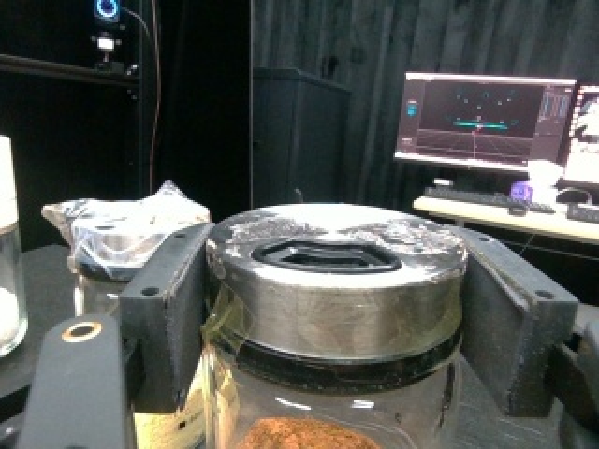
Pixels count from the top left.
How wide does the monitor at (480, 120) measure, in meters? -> Roughly 0.342 m.
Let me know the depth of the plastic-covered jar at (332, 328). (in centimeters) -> The camera is 6.6 cm from the plastic-covered jar at (332, 328).
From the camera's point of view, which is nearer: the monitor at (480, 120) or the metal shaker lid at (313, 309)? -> That would be the metal shaker lid.
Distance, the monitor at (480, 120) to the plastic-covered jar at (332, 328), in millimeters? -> I get 1702 mm.
